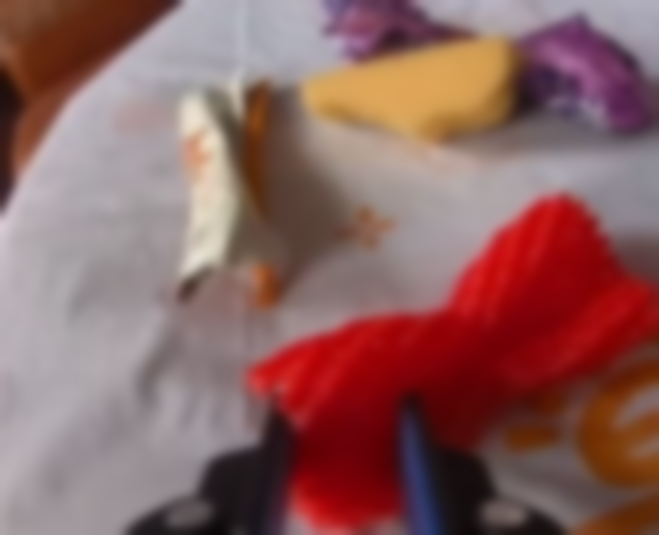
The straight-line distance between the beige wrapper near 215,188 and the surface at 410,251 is 0.07 meters.
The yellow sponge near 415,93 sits 0.19 meters from the camera.
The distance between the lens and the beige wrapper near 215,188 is 0.18 meters.
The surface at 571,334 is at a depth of 0.12 meters.
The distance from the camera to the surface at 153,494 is 0.12 meters.
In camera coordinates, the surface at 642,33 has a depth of 0.25 meters.
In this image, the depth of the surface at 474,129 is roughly 0.20 meters.
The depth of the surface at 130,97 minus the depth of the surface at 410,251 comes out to 0.11 meters.
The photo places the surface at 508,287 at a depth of 0.13 meters.
